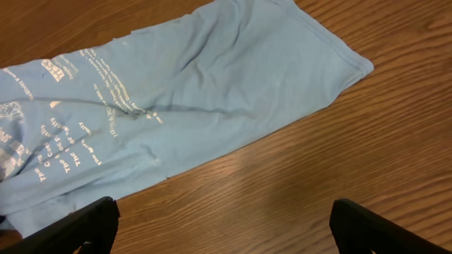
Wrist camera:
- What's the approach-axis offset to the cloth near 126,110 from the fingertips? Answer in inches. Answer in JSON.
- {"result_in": 9.4}
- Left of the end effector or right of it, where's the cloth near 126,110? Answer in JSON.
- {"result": "left"}
